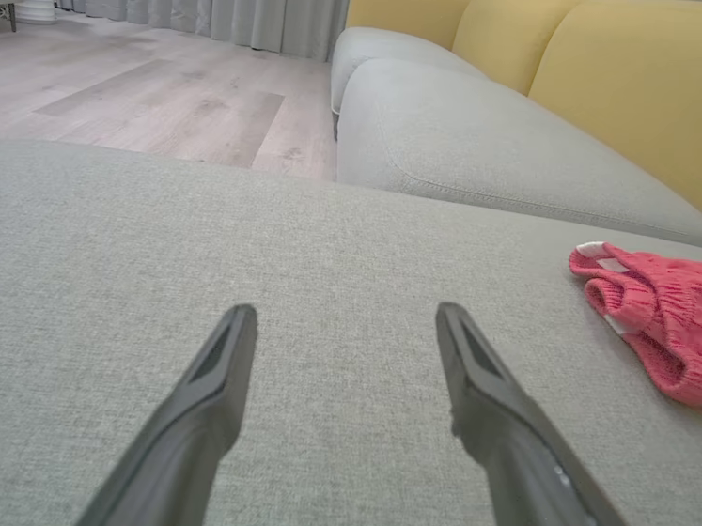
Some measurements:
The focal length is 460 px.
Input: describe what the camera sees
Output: An open gripper over a grey upholstered surface with a folded red knit item on the right, and behind it grey seats with yellow backrests, a light wood-look floor and grey curtains.
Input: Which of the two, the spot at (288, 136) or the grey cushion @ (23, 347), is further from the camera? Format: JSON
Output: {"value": "spot at (288, 136)"}
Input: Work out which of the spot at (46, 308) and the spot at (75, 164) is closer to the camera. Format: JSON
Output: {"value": "spot at (46, 308)"}
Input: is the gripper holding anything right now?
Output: No, there's nothing between the fingers.
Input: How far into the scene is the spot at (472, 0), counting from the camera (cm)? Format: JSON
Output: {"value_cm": 256.2}
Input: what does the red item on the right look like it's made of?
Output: It looks like knitted fabric.
